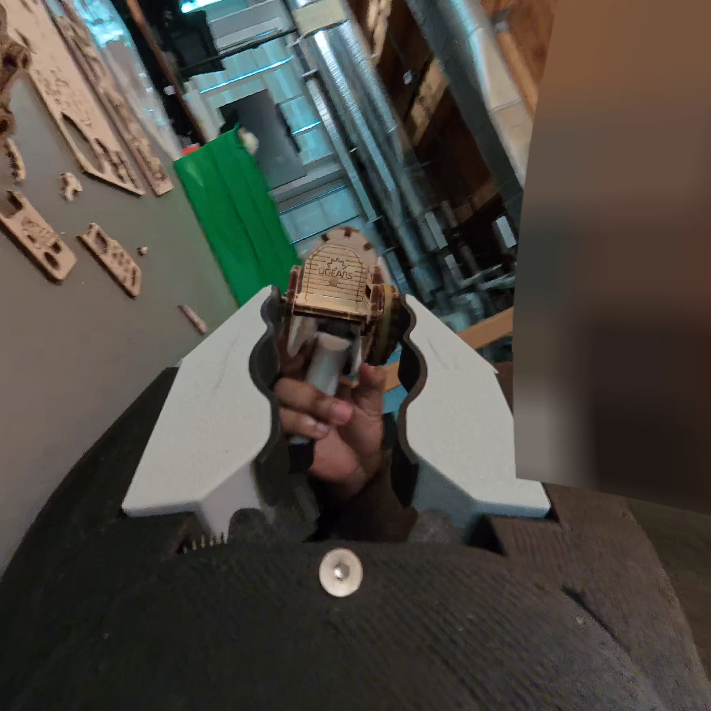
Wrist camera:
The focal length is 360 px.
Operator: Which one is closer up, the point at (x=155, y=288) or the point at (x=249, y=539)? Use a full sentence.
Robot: Of the point at (x=155, y=288) and the point at (x=249, y=539), the lower depth value goes to the point at (x=249, y=539).
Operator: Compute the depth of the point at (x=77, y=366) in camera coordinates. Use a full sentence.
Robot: The distance from the camera to the point at (x=77, y=366) is 12.2 cm.
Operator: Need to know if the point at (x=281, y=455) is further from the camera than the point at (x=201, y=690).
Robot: Yes
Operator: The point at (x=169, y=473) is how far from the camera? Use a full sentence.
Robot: The scene depth at the point at (x=169, y=473) is 6.8 cm.
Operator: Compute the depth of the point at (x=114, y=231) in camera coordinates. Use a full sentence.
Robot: The z-distance from the camera to the point at (x=114, y=231) is 19.6 cm.
